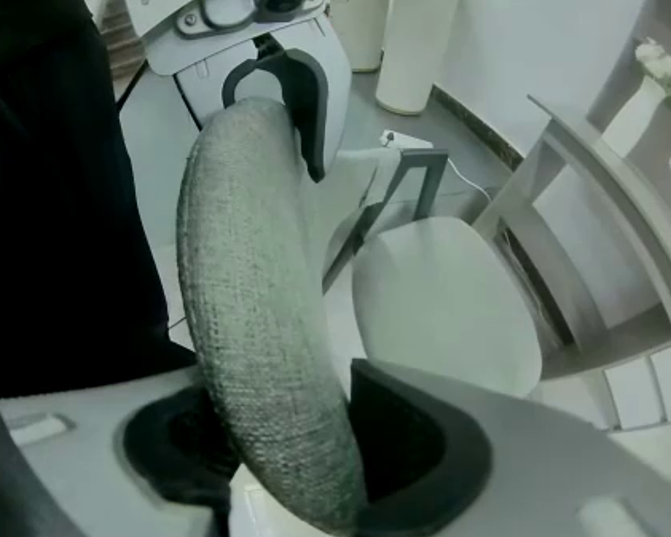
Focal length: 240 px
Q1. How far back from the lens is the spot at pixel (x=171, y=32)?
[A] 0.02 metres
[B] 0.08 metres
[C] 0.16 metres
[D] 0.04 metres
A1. [B] 0.08 metres

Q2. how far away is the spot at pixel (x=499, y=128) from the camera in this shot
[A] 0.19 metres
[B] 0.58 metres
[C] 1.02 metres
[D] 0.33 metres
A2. [C] 1.02 metres

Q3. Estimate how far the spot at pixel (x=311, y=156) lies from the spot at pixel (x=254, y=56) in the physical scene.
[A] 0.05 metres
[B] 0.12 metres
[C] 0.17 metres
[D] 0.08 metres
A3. [D] 0.08 metres

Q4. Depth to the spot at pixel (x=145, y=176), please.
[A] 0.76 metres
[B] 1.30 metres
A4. [A] 0.76 metres

